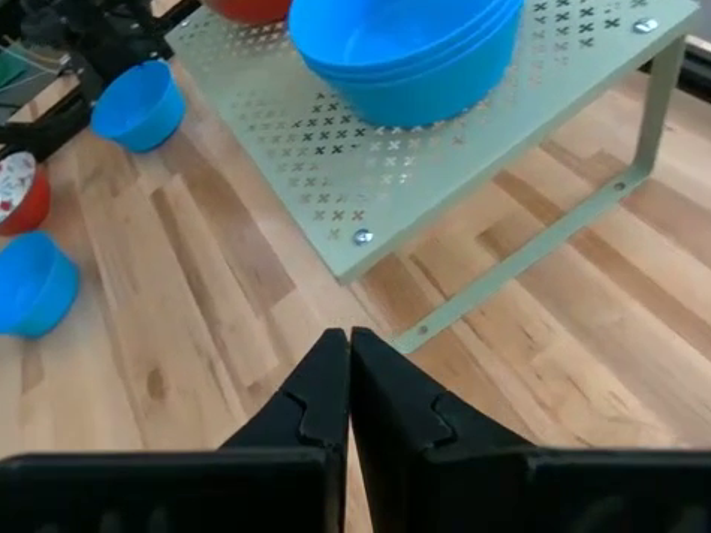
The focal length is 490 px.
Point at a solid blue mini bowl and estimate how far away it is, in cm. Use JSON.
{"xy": [421, 99], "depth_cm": 23.3}
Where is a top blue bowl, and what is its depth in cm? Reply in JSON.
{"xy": [358, 32], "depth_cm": 28.9}
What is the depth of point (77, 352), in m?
0.494
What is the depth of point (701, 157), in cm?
32.7
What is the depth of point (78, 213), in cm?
60.9
